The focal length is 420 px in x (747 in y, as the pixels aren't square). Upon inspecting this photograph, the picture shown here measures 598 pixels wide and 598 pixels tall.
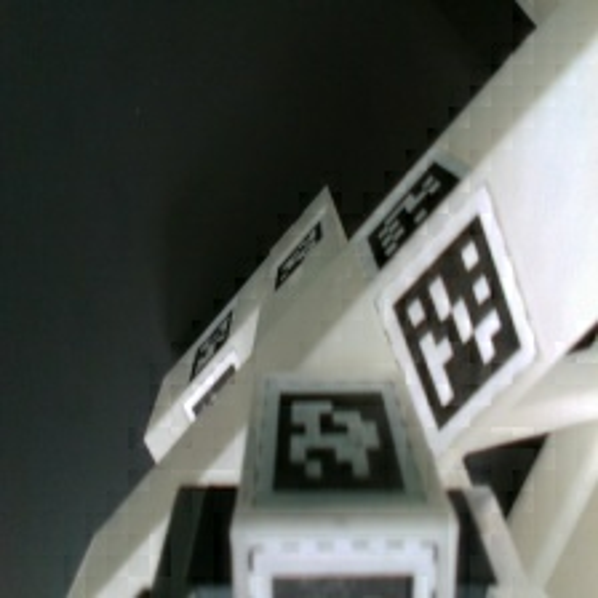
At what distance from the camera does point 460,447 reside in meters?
0.093

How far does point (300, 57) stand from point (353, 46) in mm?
22

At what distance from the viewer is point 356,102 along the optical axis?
0.174 m

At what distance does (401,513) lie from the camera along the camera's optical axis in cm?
5.7

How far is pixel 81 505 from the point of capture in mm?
212

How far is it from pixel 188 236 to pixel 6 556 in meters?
0.142

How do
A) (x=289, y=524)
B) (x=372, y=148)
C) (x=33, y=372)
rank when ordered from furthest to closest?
(x=33, y=372)
(x=372, y=148)
(x=289, y=524)

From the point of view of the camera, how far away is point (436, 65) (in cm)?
17.0

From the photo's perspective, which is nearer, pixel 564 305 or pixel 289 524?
pixel 289 524

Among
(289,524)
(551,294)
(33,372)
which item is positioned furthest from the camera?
(33,372)

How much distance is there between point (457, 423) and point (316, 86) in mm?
108

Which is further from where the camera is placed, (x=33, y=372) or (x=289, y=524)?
(x=33, y=372)

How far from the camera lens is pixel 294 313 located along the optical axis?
0.364 ft

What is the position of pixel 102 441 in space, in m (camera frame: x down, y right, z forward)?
(0.040, -0.097, 0.205)

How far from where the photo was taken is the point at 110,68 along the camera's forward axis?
175mm

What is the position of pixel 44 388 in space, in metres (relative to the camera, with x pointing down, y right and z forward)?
(0.025, -0.123, 0.201)

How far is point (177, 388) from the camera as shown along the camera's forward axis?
0.173m

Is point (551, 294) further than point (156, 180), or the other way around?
point (156, 180)

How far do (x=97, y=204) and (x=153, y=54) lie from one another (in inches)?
1.78

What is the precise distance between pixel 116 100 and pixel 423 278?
0.473 ft

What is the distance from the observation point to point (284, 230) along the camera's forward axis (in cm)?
18.4

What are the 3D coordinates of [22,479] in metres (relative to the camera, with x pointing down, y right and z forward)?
(0.052, -0.140, 0.210)
